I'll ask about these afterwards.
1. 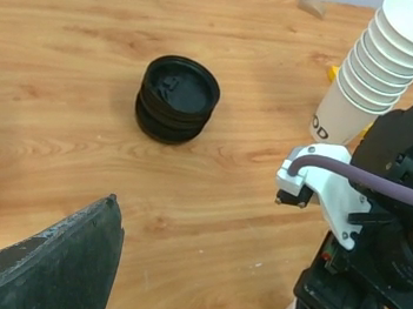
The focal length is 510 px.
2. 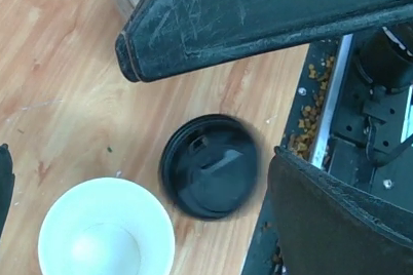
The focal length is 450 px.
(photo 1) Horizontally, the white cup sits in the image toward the right.
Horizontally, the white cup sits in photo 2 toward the left.
